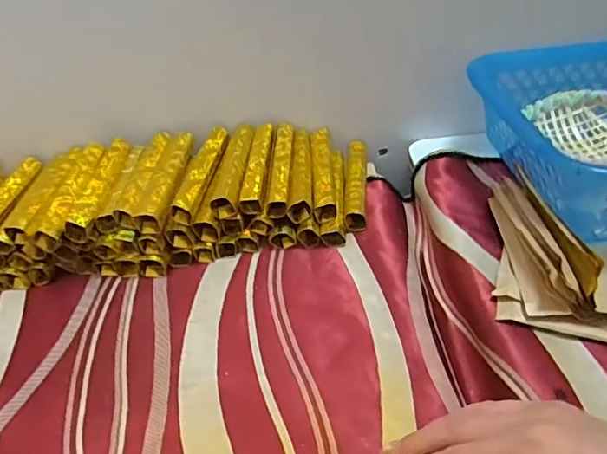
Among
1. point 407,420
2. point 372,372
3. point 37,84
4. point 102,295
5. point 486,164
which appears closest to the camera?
point 407,420

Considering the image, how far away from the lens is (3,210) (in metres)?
0.458

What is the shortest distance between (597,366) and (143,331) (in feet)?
1.023

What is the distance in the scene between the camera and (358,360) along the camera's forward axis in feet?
1.152

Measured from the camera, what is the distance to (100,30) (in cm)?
57.0

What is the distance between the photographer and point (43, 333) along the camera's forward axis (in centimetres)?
40.8

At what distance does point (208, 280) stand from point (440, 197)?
221 mm

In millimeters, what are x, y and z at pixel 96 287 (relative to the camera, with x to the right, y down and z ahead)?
(-178, 52, 445)

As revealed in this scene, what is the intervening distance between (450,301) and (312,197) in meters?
0.144

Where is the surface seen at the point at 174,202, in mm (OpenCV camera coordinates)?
(-106, -20, 427)

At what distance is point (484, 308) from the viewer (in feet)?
1.210

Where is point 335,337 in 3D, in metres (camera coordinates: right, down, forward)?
(0.023, 0.079, 0.370)

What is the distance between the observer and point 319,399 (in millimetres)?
330

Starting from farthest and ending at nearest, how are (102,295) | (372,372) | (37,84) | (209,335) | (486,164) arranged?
1. (37,84)
2. (486,164)
3. (102,295)
4. (209,335)
5. (372,372)

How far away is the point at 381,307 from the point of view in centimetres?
38.7

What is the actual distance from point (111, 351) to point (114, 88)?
1.113ft

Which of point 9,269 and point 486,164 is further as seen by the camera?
point 486,164

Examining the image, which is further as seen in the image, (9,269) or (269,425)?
(9,269)

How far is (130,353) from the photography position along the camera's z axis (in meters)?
0.379

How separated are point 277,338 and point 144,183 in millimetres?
186

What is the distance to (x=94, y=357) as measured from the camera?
0.381m

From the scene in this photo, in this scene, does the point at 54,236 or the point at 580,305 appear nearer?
the point at 580,305

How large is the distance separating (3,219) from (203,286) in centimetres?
18.7
